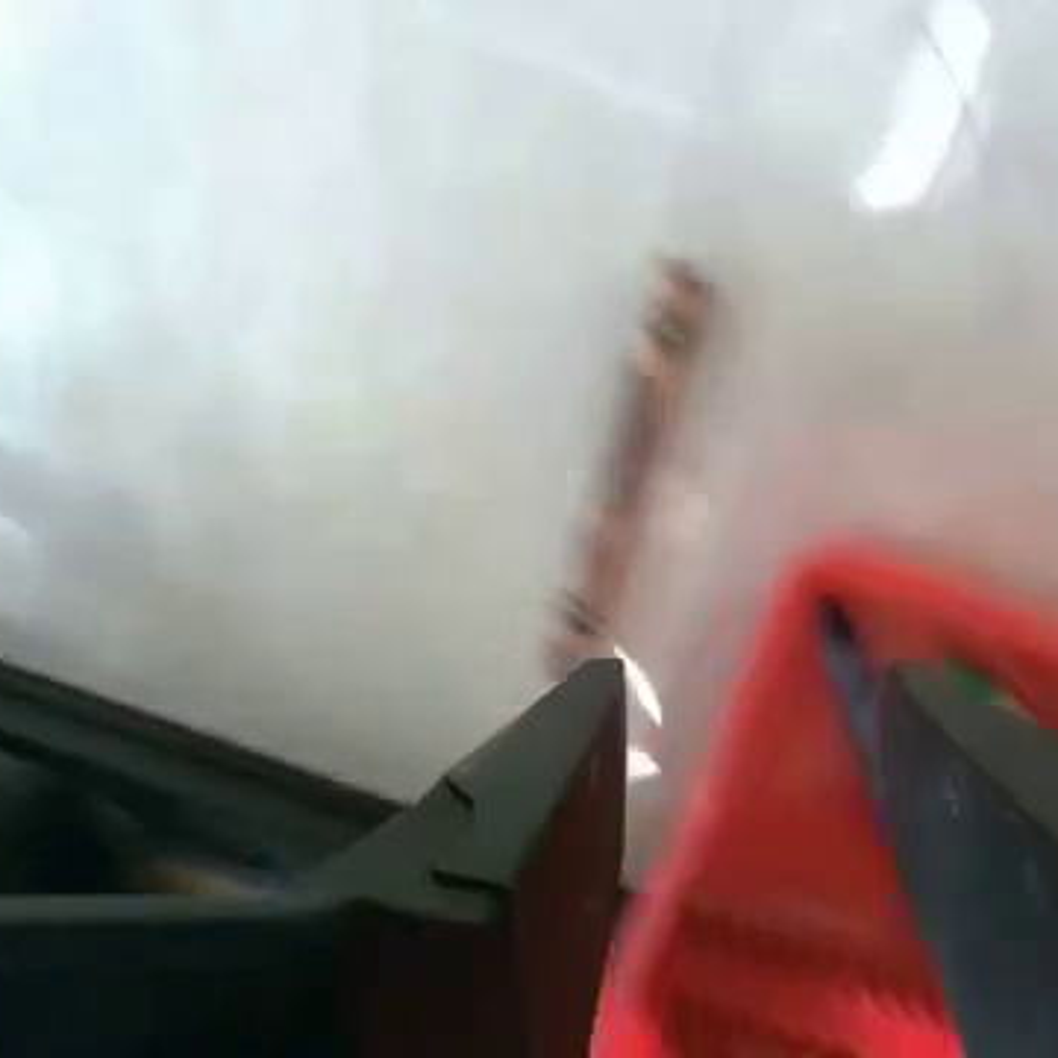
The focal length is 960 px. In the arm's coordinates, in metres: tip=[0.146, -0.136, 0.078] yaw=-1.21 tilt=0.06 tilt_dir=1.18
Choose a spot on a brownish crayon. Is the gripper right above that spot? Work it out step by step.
Brownish crayon: at (639, 442)
Spot straight below the gripper: (738, 492)
Gap right in the image ≈ -0.021 m
Gap up in the image ≈ 0.010 m
Image right, in the arm's axes = (cos(yaw), sin(yaw)) = (cos(-1.21), sin(-1.21)) = (0.353, -0.936)
Image up, in the arm's axes = (-sin(yaw), cos(yaw)) = (0.936, 0.353)
Move = gap right × image right + gap up × image up = -0.021 × (0.353, -0.936) + 0.010 × (0.936, 0.353) = (0.002, 0.023) m
New position = tip + move = (0.146, -0.136) + (0.002, 0.023) = (0.148, -0.113) m
Distance to move = √(0.002² + 0.023²) = 0.023 m
Lined up (within 0.02 m)? 0.023 ≥ 0.02, so no
